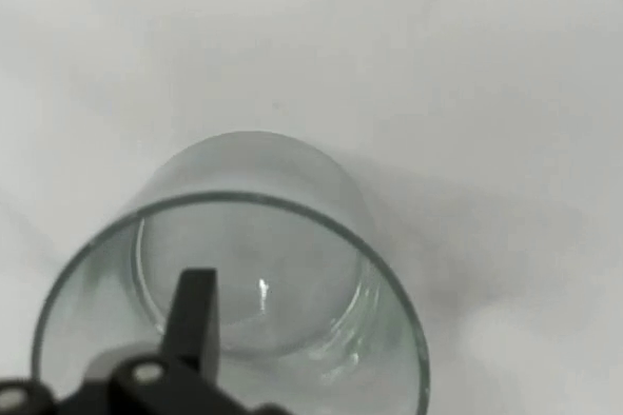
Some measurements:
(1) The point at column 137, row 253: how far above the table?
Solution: 0.0 cm.
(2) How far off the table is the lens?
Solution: 23.1 cm.
